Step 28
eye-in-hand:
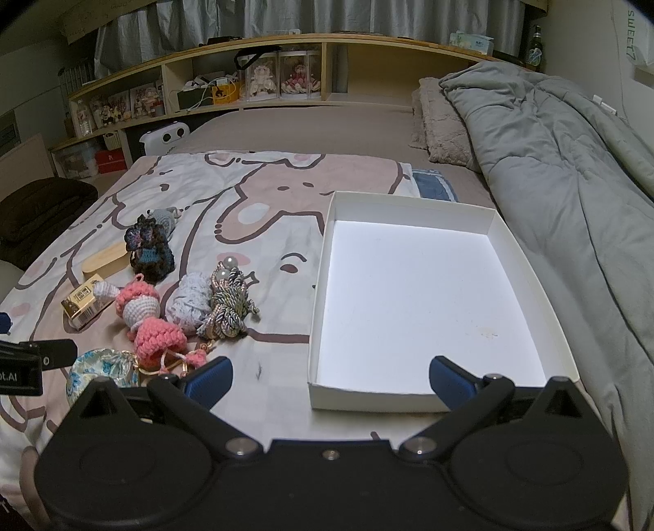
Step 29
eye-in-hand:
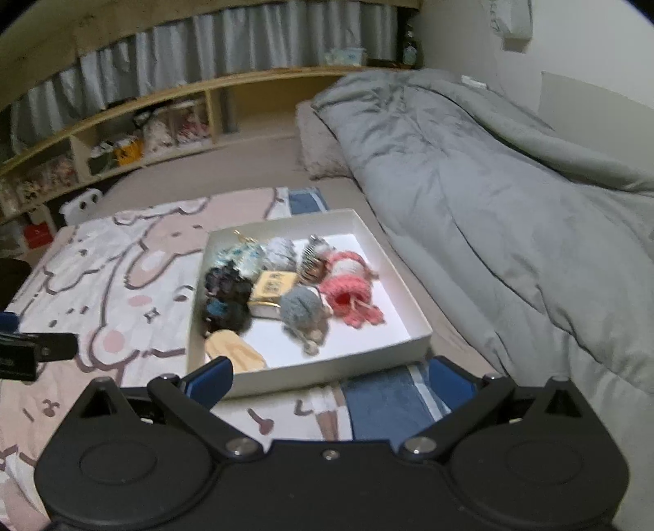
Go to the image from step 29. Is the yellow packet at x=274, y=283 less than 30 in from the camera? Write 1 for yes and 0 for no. 1
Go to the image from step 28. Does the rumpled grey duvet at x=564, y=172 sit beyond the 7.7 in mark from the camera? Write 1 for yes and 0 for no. 1
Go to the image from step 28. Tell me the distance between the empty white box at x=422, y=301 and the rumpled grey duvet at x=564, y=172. 18.3 in.
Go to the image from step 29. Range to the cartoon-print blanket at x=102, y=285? 18.3 in.
